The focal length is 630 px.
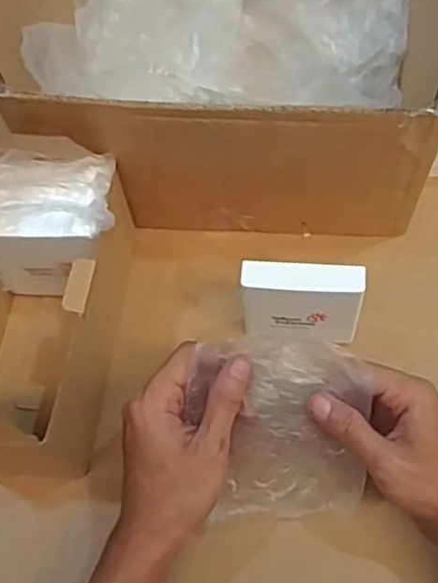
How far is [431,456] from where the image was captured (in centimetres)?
37.1

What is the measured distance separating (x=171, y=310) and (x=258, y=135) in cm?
16.3

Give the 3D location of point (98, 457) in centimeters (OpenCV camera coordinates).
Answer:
(-8.9, 12.4, 47.6)

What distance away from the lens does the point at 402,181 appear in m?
0.474

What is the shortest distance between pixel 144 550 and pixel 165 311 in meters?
0.207

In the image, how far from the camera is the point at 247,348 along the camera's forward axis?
1.335 feet

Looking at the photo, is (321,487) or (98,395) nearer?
(321,487)

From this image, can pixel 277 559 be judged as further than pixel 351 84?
No

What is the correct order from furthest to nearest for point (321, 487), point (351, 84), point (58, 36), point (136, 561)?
point (351, 84) → point (58, 36) → point (321, 487) → point (136, 561)

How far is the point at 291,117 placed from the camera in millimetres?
427

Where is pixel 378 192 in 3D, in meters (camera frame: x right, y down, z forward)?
(0.125, -0.076, 0.487)

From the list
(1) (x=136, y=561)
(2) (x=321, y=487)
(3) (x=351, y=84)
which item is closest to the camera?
(1) (x=136, y=561)

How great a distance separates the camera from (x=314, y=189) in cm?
49.3

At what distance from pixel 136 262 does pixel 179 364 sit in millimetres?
175

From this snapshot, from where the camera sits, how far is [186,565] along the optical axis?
0.432 metres

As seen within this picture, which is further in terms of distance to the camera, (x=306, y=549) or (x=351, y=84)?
(x=351, y=84)

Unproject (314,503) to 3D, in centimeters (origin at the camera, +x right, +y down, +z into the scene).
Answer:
(6.8, 14.9, 43.4)

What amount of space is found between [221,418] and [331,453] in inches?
3.20

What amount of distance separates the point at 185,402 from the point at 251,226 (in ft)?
0.633

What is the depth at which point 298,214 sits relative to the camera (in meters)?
0.528

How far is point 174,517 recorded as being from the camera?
1.232 feet

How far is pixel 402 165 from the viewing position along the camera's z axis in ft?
1.494

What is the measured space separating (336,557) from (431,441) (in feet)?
0.387
